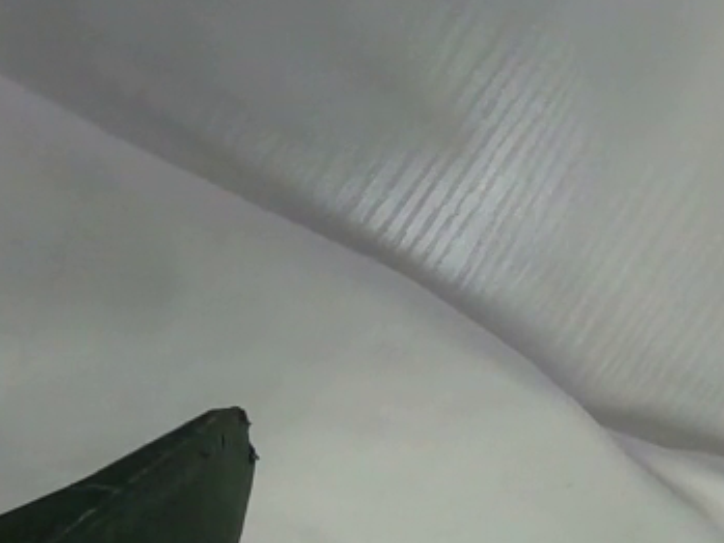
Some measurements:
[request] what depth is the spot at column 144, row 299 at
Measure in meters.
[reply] 0.189 meters
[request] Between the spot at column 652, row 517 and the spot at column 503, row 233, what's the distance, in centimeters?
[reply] 10.9 centimeters
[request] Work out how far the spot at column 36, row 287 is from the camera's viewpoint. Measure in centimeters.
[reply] 18.3 centimeters
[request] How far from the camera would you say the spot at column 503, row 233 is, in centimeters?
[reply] 20.0 centimeters
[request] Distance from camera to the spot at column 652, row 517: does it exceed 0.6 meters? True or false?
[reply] False
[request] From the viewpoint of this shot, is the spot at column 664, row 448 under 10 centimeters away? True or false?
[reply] False
